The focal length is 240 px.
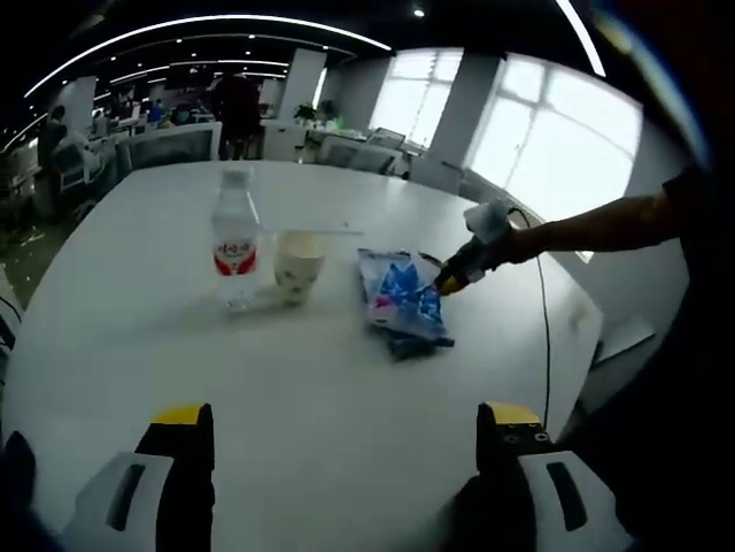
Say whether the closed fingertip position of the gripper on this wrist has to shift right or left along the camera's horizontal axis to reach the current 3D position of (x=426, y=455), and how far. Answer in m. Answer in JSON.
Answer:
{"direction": "right", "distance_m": 0.078}

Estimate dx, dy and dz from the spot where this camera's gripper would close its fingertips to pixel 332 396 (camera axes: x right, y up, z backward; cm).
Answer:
(-2.5, -6.5, -12.6)

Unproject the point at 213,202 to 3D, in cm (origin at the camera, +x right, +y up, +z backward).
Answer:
(-34.8, 21.2, -48.5)

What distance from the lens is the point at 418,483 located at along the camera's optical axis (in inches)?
7.55

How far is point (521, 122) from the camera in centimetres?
169.5

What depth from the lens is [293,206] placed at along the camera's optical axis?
0.54 m

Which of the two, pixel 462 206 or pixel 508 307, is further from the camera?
pixel 462 206

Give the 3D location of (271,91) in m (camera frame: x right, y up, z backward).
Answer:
(-1.582, 3.673, -3.150)

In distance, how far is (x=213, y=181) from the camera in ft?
1.90

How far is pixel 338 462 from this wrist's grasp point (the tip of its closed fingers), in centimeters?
14.1

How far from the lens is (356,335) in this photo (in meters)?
0.32

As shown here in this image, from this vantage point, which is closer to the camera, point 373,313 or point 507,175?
point 373,313

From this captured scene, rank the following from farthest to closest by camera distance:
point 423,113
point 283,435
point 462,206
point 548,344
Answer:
point 423,113 > point 462,206 > point 548,344 > point 283,435

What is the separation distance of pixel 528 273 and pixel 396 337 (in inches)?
22.77

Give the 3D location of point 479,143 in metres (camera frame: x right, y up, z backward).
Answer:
(1.494, 1.815, -2.310)

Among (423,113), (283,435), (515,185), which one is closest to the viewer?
(283,435)

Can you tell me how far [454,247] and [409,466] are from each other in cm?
50.8

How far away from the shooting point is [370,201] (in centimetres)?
65.7

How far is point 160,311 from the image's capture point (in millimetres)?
259

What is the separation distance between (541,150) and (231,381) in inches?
113.63

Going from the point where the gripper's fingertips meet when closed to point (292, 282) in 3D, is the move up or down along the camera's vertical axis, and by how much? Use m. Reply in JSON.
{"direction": "up", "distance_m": 0.062}

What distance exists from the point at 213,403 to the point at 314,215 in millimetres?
433

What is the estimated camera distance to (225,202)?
0.677 ft

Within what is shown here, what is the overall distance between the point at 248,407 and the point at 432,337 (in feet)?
0.82

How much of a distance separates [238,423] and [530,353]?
1.565 feet

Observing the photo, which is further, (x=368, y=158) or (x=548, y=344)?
(x=368, y=158)

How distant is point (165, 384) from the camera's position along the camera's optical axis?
0.20 metres
